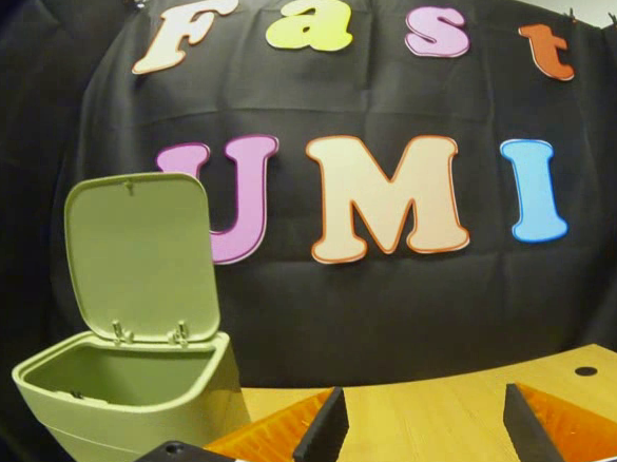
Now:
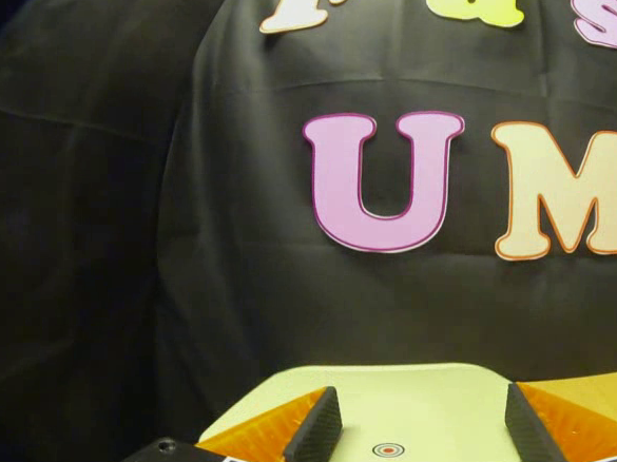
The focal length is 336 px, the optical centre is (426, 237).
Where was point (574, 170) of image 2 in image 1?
[388, 175]
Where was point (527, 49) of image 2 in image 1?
[352, 68]
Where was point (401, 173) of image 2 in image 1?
[230, 192]
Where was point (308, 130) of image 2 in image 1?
[160, 159]
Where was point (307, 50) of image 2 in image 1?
[164, 88]
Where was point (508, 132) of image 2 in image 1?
[321, 147]
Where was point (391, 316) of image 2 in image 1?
[233, 324]
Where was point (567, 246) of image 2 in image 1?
[386, 247]
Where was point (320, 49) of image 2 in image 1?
[174, 86]
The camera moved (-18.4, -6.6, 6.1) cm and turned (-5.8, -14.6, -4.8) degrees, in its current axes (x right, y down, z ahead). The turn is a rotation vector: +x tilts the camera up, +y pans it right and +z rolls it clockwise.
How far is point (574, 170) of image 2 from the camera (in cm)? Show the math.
Same point in image 1: (388, 175)
Lens distortion: too large to triangulate
Depth ≈ 62.2 cm
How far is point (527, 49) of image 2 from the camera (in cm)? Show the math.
Same point in image 1: (352, 68)
Lens distortion: too large to triangulate
Depth ≈ 59.9 cm
